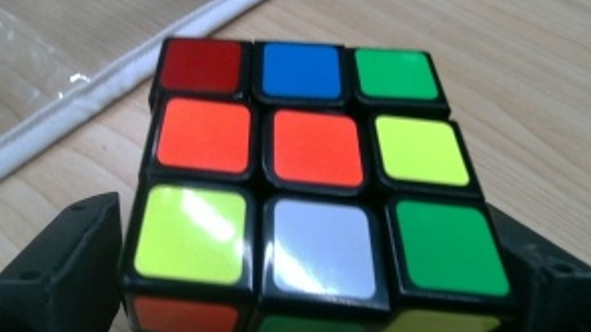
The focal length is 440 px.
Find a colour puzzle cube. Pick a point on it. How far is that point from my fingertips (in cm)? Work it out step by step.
Where the fingertips would meet: pixel (270, 211), depth ≈ 11.2 cm
Colour puzzle cube: pixel (315, 279), depth ≈ 5.6 cm
Ahead = object depth - fingertip depth = 5.6 - 11.2 = -5.6 cm
Right of the fingertips ≈ 0.1 cm
Down from the fingertips ≈ 0.5 cm
Total distance = sqrt(ahead^2 + right^2 + down^2) = sqrt((-5.6)^2 + 0.1^2 + 0.5^2) = 5.6 cm
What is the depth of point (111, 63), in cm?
16.4
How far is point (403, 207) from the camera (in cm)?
6.4
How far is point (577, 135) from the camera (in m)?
0.16
